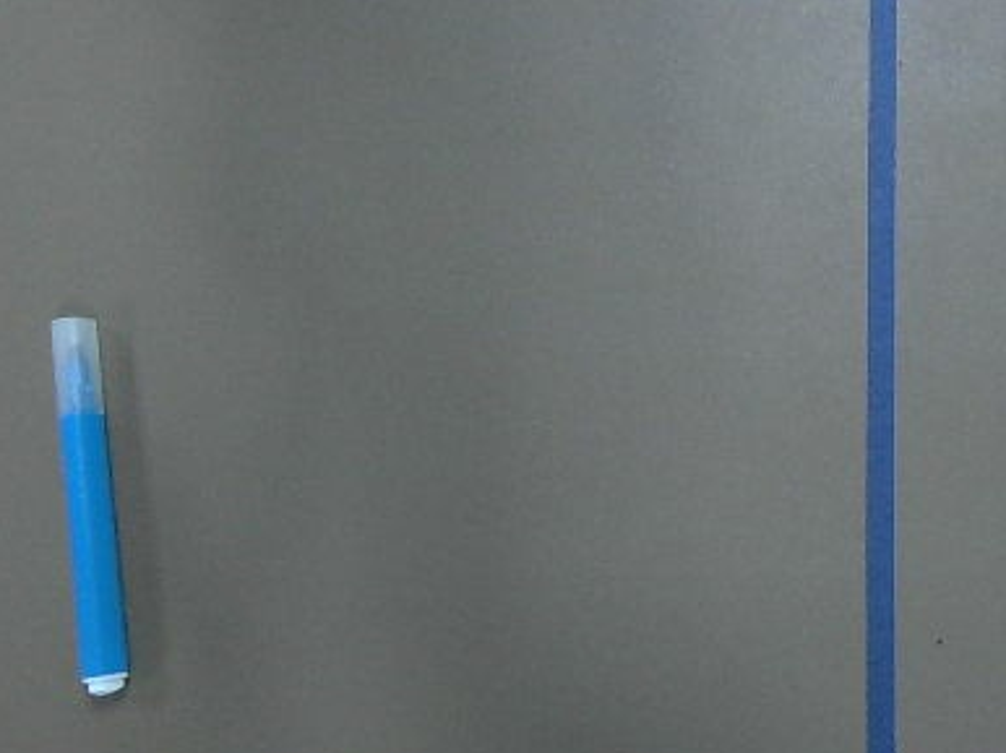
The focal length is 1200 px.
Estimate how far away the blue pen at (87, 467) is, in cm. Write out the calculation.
Real size ≈ 13.2 cm
Edge pixels: (75, 320), (106, 694)
Size in the image = √((106 − 75)² + (694 − 320)²) = 375 px
Depth = focal length × real size / size in the image = 1200 × 13.2 / 375 = 42.2 cm
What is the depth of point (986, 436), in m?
0.433
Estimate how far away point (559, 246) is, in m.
0.442
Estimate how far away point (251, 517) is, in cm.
42.9
